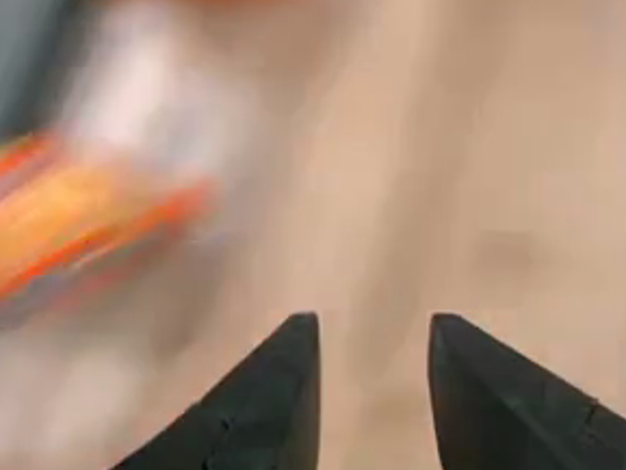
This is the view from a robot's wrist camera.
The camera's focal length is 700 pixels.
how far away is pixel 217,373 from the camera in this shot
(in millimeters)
around 316 millimeters
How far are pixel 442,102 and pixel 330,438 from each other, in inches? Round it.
around 6 inches
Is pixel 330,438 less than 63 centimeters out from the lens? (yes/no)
yes
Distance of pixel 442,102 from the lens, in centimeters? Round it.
around 32 centimeters
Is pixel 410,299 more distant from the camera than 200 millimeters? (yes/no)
yes
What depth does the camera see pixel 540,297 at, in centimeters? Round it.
around 28 centimeters
